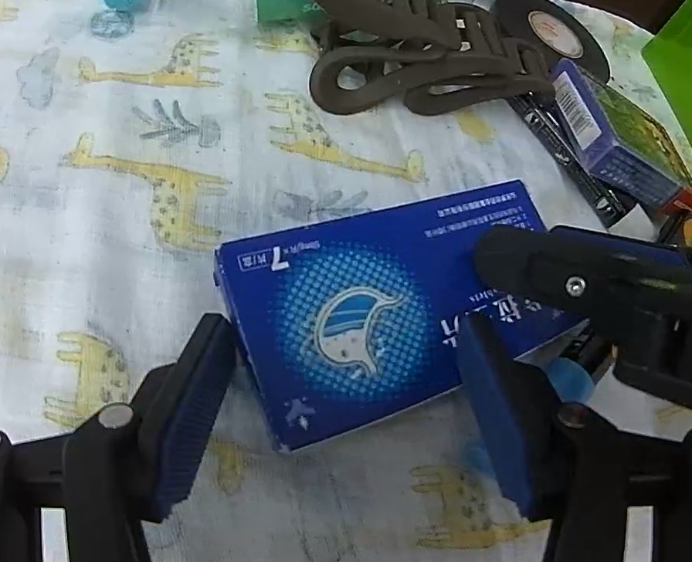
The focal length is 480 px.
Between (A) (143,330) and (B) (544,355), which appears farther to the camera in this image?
(B) (544,355)

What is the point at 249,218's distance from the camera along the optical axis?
0.140 meters

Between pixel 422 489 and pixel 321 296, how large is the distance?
0.203 ft

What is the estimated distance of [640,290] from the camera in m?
0.076

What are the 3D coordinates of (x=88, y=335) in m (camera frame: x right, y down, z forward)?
(-0.069, 0.017, 0.114)

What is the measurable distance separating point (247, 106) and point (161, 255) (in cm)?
6.3

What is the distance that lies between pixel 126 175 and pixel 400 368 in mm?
99

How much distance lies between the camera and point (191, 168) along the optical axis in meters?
0.141

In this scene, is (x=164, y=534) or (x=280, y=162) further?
(x=280, y=162)

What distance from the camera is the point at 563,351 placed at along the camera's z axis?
5.51 inches

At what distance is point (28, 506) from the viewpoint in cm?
6.3

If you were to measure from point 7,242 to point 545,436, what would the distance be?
145mm

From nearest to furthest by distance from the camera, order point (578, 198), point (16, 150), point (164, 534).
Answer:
point (164, 534) < point (16, 150) < point (578, 198)

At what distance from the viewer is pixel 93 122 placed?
0.137 m

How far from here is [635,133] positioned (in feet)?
0.563

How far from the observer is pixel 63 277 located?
0.118 metres

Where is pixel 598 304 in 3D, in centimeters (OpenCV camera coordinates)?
(5.3, 0.7, 9.1)
